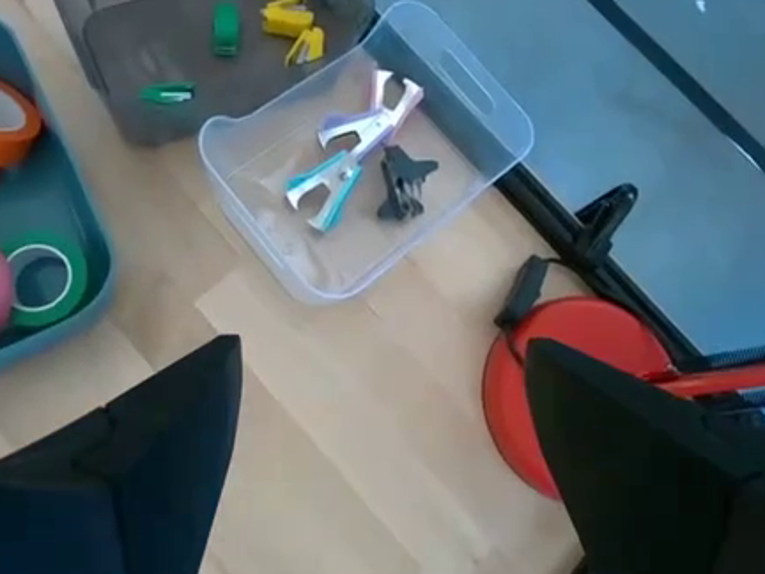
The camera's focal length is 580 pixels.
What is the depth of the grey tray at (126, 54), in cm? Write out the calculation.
Real size ≈ 21.1 cm
Edges: (75, 46), (351, 46)
Size in pixels = 351 − 75 = 276 px
Depth = focal length × real size / size in pixels = 580 × 21.1 / 276 = 44.3 cm
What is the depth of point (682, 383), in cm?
33.8
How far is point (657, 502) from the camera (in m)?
0.070
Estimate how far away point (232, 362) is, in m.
0.096
